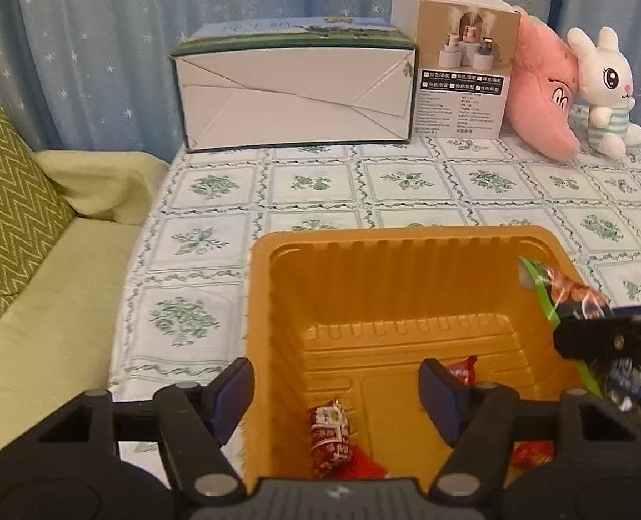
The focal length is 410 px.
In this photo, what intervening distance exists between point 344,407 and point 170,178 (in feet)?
1.05

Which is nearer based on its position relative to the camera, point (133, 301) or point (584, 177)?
point (133, 301)

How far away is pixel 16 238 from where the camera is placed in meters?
0.77

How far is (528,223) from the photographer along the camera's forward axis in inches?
14.77

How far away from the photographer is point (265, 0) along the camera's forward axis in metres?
0.68

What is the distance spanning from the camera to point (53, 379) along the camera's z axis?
0.62 meters

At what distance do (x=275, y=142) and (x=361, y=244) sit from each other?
0.26 metres

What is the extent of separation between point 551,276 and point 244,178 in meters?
0.33

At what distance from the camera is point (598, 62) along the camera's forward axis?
42.2cm

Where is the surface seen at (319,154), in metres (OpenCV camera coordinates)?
(-0.002, -0.123, 0.471)

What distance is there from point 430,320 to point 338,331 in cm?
6.8

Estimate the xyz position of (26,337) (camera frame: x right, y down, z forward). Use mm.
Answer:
(-598, 154, 678)

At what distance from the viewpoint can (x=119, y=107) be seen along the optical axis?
92.4cm

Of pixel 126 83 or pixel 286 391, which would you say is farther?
pixel 126 83

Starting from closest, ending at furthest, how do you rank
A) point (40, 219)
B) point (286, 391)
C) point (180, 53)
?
1. point (286, 391)
2. point (180, 53)
3. point (40, 219)

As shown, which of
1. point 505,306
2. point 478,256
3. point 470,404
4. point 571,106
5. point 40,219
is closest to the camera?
point 470,404

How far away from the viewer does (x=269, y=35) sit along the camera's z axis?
17.30 inches

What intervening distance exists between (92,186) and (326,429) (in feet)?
3.01

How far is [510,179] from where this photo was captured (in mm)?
437

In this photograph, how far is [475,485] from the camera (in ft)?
0.19

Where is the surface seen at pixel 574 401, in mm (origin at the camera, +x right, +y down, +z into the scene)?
(59, 33, 79)

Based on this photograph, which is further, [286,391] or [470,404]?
[286,391]

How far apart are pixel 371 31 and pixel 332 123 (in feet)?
0.42
